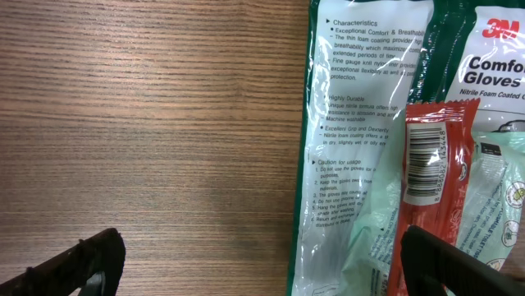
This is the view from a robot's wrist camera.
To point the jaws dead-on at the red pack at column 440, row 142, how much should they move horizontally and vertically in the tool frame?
right: 6.7 centimeters / up: 3.1 centimeters
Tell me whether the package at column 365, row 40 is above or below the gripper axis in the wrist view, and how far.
up: 6.3 centimeters
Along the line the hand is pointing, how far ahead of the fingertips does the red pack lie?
1.9 centimeters
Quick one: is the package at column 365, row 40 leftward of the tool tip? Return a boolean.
false
